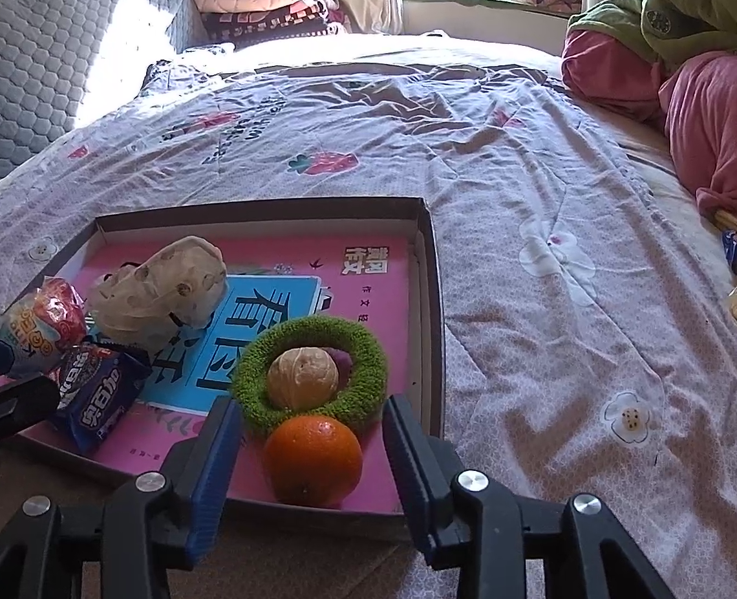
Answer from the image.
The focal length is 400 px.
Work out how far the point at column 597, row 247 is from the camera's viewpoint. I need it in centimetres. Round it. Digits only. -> 30
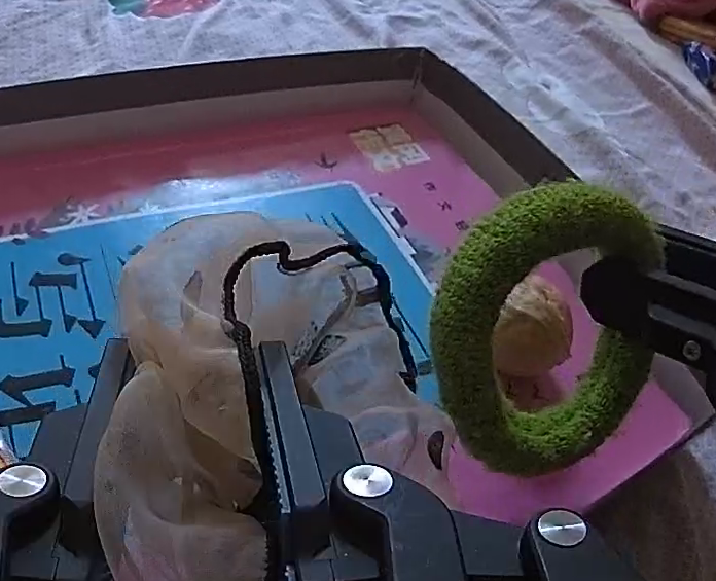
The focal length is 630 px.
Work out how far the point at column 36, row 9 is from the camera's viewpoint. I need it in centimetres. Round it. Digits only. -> 31
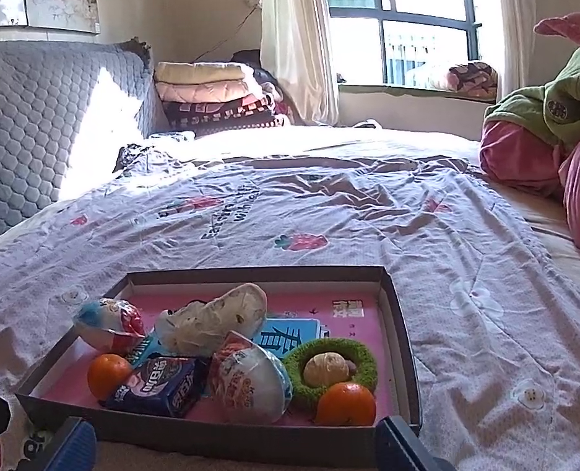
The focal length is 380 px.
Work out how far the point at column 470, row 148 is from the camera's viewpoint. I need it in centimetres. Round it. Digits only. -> 122
